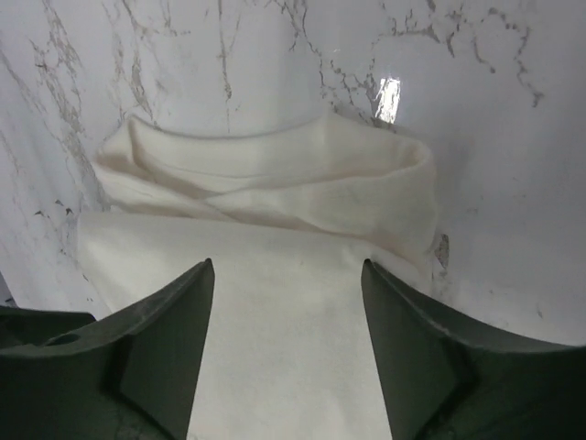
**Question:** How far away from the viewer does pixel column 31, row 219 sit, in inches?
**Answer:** approximately 16.5 inches

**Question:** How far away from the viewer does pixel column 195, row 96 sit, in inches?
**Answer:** approximately 7.4 inches

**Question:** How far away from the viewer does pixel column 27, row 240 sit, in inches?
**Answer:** approximately 18.2 inches

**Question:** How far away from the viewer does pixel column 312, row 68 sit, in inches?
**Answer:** approximately 5.7 inches

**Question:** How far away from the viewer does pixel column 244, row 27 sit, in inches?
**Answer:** approximately 6.1 inches

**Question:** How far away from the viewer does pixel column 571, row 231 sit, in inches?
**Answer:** approximately 4.6 inches

